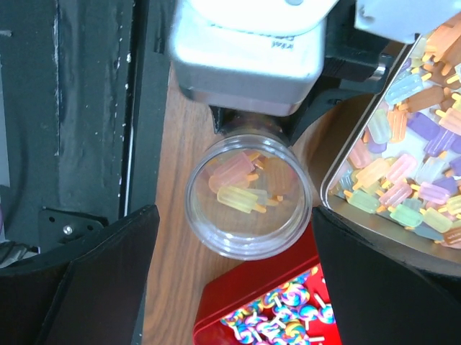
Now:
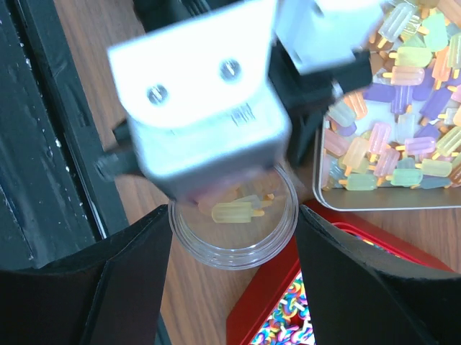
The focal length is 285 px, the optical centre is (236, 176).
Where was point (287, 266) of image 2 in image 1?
[290, 264]
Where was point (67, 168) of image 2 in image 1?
[126, 85]
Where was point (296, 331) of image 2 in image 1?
[264, 322]
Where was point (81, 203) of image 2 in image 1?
[124, 124]
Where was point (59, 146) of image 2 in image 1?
[128, 61]
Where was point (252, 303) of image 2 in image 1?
[240, 282]
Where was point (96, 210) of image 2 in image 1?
[133, 135]
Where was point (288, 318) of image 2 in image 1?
[262, 307]
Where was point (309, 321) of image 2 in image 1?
[281, 318]
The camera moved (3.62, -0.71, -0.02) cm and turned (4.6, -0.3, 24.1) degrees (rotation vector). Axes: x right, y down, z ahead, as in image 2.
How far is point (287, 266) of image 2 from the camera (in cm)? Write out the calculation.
In image 1: (290, 264)
Lens distortion: small
With the camera's turn undone = (290, 264) rotated by (-4.6, 0.3, -24.1) degrees = (330, 258)
Parallax in x = 330 - 287 = 43 px
Pixels from centre = 330 - 236 = 94 px
Depth = (focal length * move right - pixels from centre * move ahead) / parallax = (285 * 3.62 - 94 * (-0.02)) / 43 = (1031.7 - (-1.88)) / 43 = 1033.58 / 43 = 24.0 cm
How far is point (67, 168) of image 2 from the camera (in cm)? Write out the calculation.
In image 1: (126, 85)
Lens distortion: small
With the camera's turn undone = (126, 85) rotated by (-4.6, 0.3, -24.1) degrees = (107, 160)
Parallax in x = 107 - 67 = 40 px
Pixels from centre = 107 - 236 = -129 px
Depth = (focal length * move right - pixels from centre * move ahead) / parallax = (285 * 3.62 - (-129) * (-0.02)) / 40 = (1031.7 - 2.58) / 40 = 1029.12 / 40 = 25.7 cm
